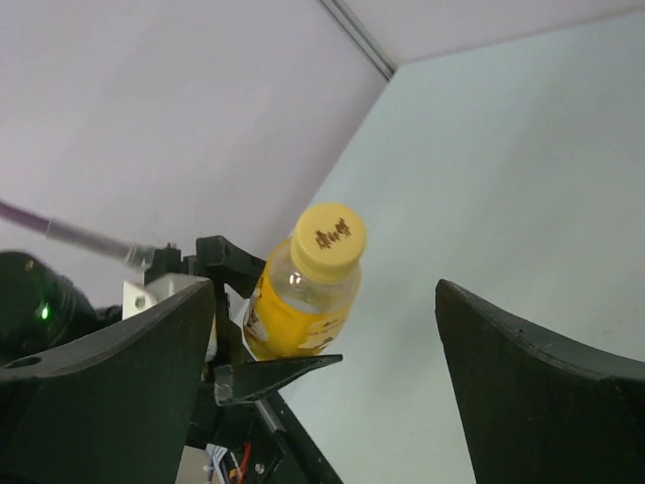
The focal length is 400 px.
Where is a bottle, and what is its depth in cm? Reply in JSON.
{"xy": [305, 292], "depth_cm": 19.7}
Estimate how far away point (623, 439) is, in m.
0.06
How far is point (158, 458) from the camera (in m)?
0.10
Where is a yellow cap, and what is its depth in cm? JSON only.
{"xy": [328, 239], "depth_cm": 16.4}
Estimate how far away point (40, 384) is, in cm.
6.0
